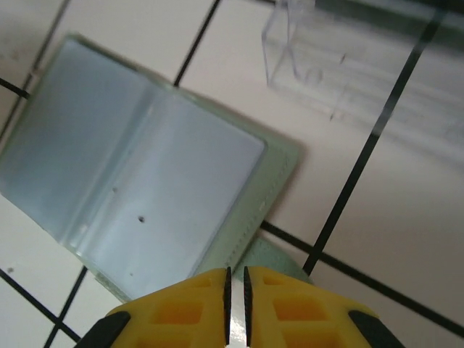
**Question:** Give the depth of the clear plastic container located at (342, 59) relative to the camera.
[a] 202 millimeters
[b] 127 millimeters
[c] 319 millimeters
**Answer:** [b] 127 millimeters

